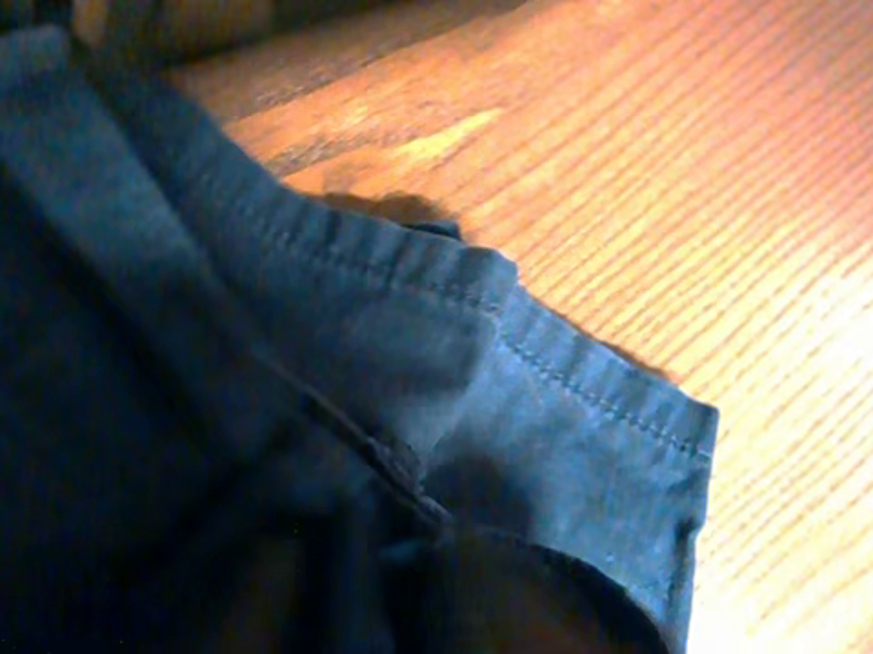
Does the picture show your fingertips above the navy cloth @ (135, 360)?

No.

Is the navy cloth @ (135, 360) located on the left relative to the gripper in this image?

Yes

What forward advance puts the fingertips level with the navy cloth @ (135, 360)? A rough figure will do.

4 cm from the fingertips.

